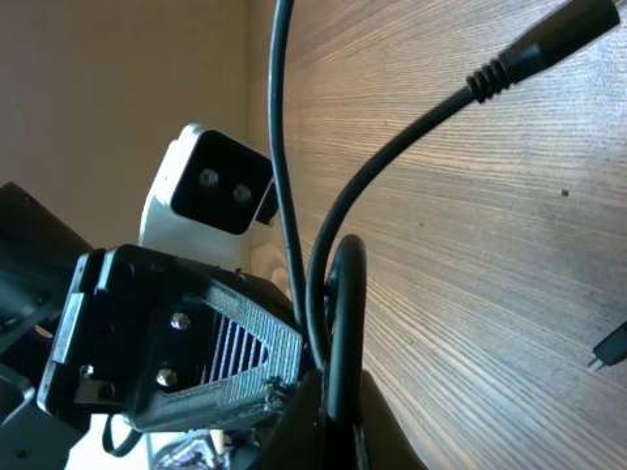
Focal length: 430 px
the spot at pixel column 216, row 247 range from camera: 20.3 centimeters
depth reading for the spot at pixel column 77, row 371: 16.2 centimeters
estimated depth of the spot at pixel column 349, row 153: 45.0 centimeters
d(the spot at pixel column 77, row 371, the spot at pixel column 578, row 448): 26.0 centimeters
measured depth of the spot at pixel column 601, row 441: 21.9 centimeters
